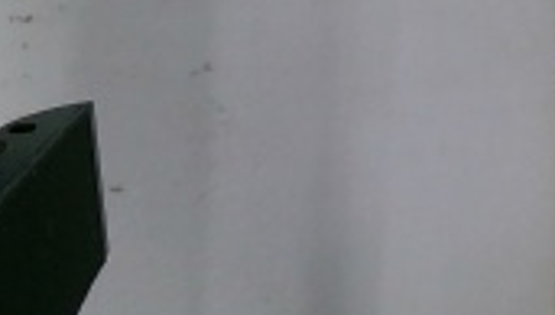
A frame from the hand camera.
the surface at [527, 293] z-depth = 24.3 centimeters
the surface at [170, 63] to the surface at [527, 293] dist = 14.7 centimeters
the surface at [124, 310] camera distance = 25.3 centimeters
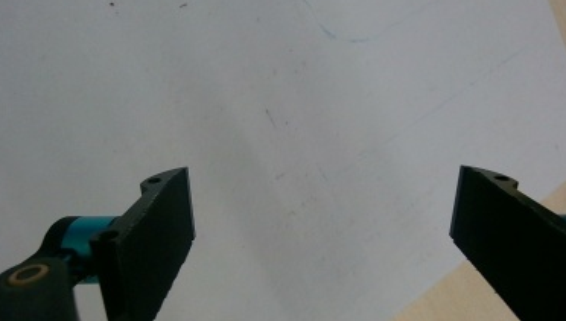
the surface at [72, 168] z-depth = 19.8 centimeters
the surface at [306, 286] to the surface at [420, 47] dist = 20.0 centimeters
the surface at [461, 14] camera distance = 26.2 centimeters
